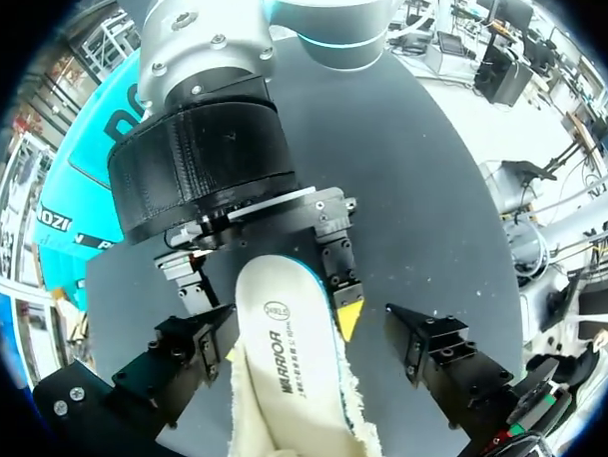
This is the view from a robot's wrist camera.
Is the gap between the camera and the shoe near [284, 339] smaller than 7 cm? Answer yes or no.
no
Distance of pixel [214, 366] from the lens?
about 7.2 cm
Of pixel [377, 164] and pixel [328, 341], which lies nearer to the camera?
pixel [328, 341]
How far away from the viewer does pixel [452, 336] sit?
about 5.8 cm
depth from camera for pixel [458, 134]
about 19.8 cm
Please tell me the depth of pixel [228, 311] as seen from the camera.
about 9.6 cm
